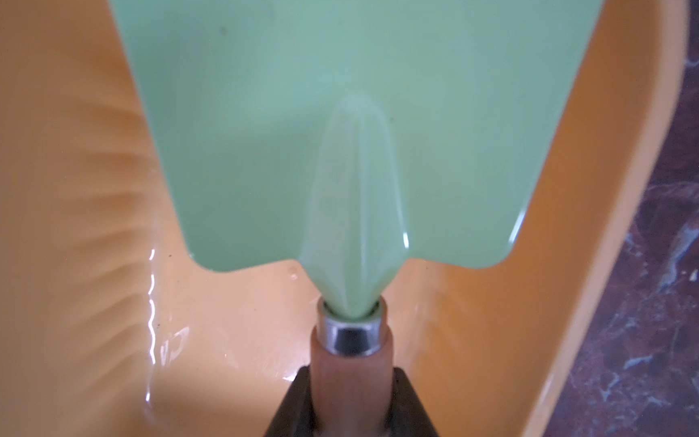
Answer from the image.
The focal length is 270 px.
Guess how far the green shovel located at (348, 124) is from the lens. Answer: Close to 0.056 metres.
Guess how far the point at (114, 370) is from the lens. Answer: Close to 0.127 metres.
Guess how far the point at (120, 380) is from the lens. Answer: Close to 0.129 metres.
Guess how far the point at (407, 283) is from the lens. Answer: Close to 0.132 metres.
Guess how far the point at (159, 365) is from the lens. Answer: Close to 0.141 metres.
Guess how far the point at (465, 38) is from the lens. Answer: Close to 0.051 metres.
